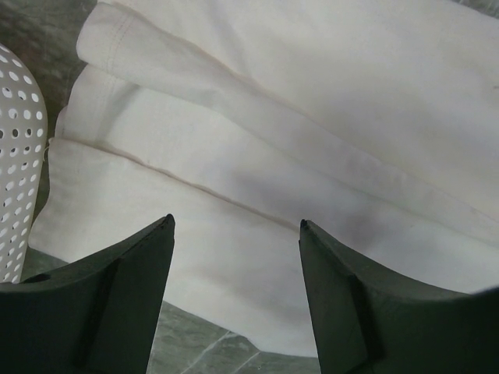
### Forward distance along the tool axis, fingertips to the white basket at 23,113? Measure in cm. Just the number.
7.0

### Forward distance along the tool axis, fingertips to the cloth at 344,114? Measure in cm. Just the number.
7.6

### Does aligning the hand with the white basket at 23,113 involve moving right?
no

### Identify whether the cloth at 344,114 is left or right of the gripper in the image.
right

